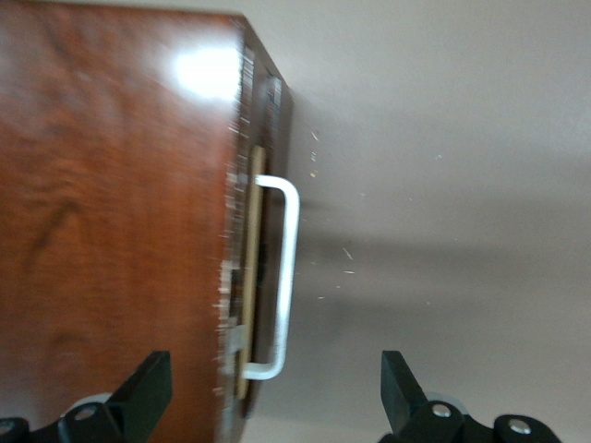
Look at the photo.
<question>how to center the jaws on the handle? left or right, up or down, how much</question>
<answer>2.4 centimeters to the left / 6.2 centimeters down.</answer>
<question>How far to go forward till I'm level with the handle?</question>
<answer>11.0 centimeters.</answer>
